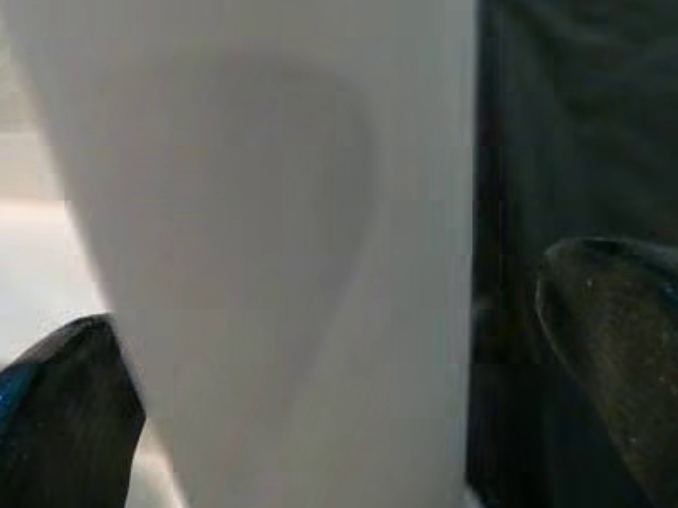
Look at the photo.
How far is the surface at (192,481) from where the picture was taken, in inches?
About 3.0 in.
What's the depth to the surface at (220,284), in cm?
About 6.1 cm.
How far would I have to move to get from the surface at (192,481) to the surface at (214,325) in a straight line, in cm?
About 2.3 cm.
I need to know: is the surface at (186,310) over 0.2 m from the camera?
Nope.
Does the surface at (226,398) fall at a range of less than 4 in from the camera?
Yep.
